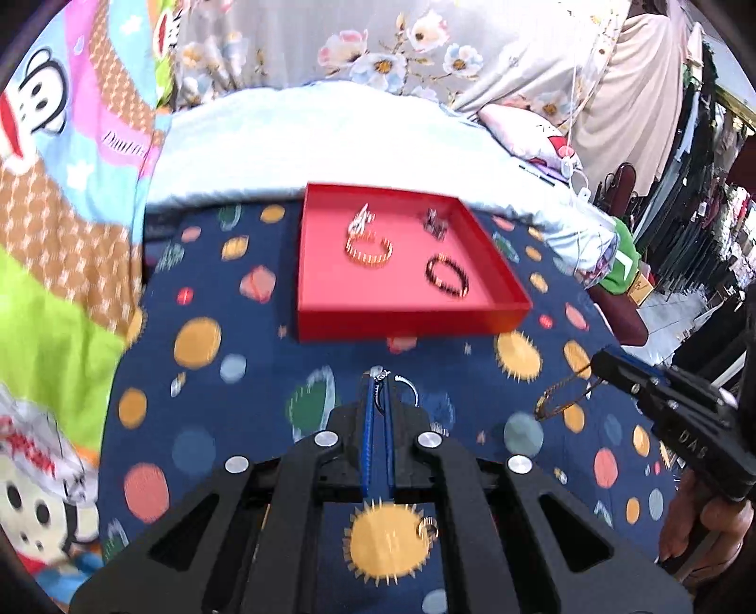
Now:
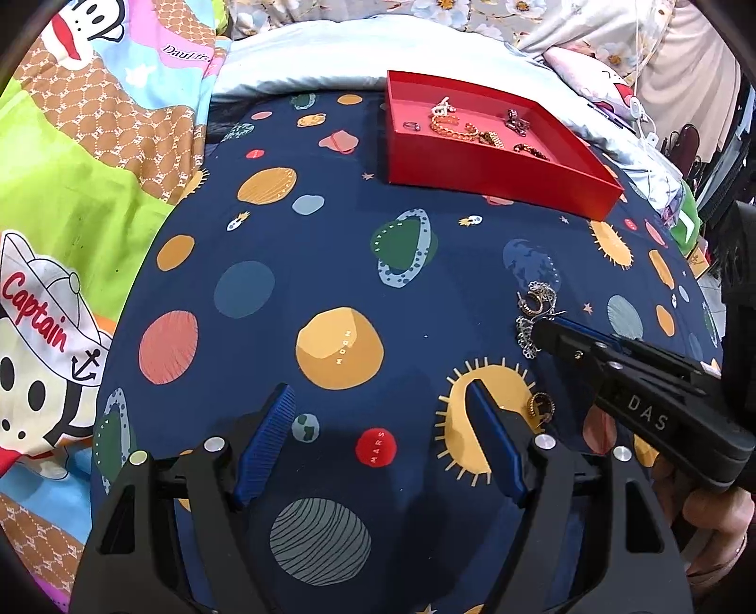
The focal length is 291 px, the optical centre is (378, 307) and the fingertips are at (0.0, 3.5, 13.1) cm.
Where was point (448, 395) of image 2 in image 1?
[351, 527]
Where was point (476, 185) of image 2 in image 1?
[379, 334]
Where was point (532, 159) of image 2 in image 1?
[433, 307]
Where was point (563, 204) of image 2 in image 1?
[468, 330]
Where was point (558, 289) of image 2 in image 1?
[451, 427]
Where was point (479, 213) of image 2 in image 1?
[381, 363]
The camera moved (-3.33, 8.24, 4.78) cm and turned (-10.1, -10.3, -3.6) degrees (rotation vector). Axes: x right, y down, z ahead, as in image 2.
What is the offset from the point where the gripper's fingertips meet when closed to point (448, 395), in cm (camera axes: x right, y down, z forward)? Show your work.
Match in image 1: (351, 527)
Lens distortion: too large to triangulate
Estimated depth ~ 14.4 cm
Right of the camera ~ 3.6 cm
Down from the camera ~ 4.6 cm
Offset = (right, down, depth) - fingertips = (3.6, 4.6, 14.4) - (0.0, 3.5, 13.1) = (3.6, 1.1, 1.3) cm
If I closed now, would that point be between the fingertips? maybe
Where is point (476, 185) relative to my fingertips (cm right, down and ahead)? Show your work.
Match in image 1: (379, 334)
Lens distortion: too large to triangulate
Estimated depth ~ 22.1 cm
Right of the camera ~ 8.3 cm
Down from the camera ~ -10.3 cm
Offset = (right, down, depth) - fingertips = (8.3, -10.3, 22.1) - (0.0, 3.5, 13.1) = (8.3, -13.8, 9.0) cm
If I closed now, would that point be between the fingertips? no
